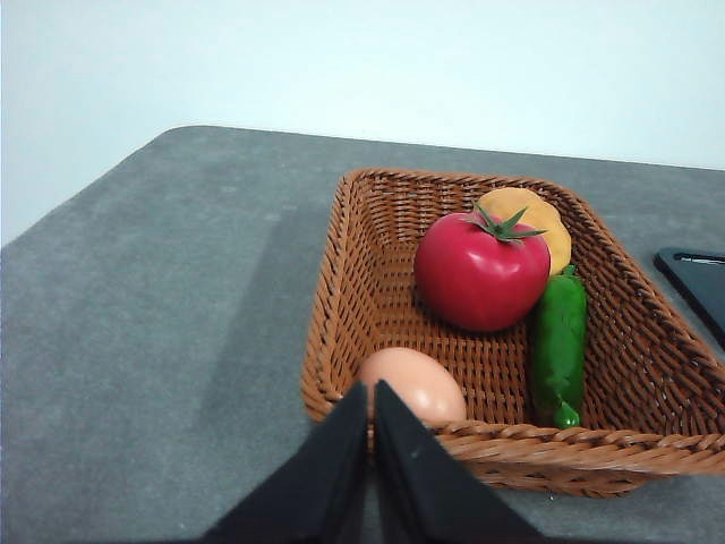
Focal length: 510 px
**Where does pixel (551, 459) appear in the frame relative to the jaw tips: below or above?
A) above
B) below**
B

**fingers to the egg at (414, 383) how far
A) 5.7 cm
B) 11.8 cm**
B

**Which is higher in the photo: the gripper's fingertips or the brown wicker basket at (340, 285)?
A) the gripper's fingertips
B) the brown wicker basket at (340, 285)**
B

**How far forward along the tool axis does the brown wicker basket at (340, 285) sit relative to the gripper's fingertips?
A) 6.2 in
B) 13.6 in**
A

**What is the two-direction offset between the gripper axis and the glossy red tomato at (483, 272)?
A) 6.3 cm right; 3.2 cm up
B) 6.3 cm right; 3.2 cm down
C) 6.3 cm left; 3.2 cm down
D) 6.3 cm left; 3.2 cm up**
B

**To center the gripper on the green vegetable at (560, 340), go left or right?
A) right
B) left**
A

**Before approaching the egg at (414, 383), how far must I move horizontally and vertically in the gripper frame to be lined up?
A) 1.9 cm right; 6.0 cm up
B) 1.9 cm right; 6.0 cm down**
B

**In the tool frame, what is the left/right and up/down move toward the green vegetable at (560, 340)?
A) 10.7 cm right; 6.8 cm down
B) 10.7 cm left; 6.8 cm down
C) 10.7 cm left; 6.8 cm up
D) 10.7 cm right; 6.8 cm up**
A

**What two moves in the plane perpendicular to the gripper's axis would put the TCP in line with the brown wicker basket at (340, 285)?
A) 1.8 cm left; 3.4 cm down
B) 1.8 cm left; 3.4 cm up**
A

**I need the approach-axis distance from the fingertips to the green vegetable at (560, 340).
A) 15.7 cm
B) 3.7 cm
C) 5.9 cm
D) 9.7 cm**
A

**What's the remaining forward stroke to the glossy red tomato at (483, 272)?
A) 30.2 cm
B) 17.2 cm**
B

